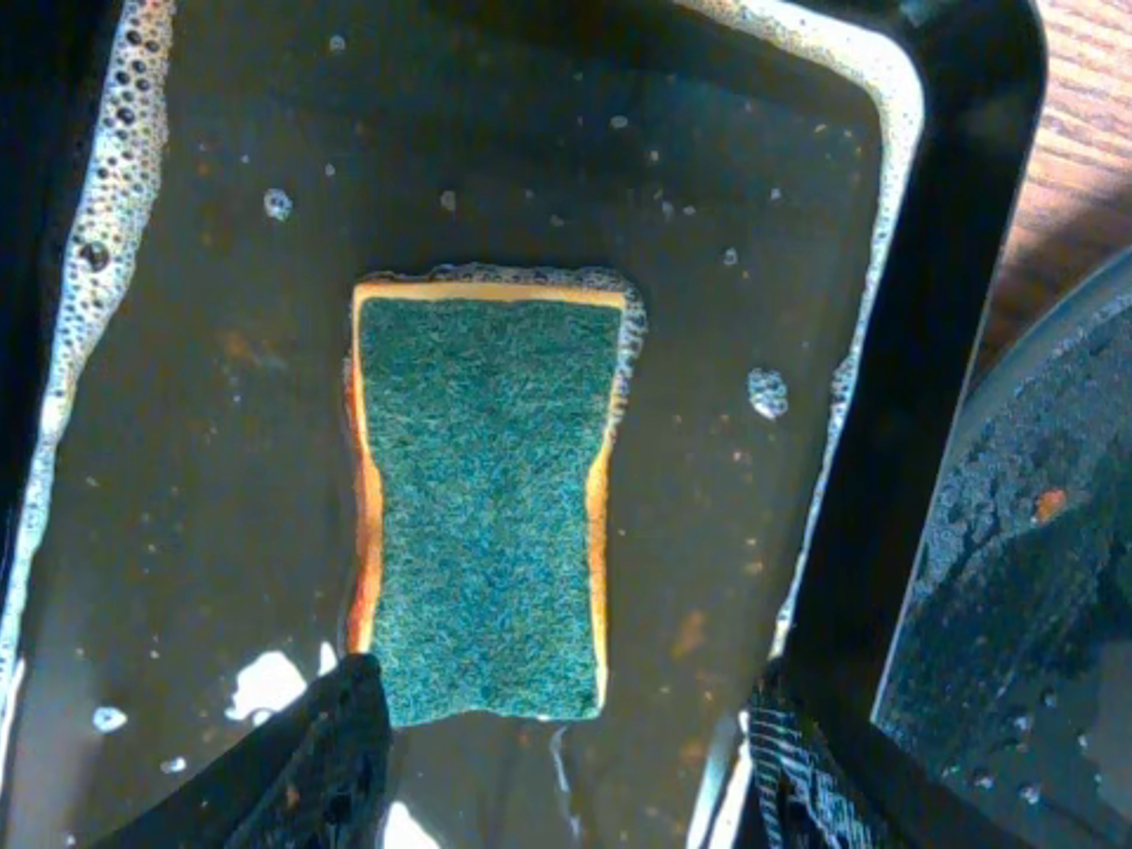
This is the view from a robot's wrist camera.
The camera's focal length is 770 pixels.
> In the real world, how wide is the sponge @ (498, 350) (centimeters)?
4.9 cm
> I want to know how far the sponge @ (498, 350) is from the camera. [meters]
0.147 m
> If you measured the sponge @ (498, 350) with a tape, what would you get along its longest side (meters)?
0.095 m
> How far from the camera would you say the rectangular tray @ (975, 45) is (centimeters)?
15.9 cm
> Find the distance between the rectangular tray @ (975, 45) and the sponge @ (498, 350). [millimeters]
119 mm
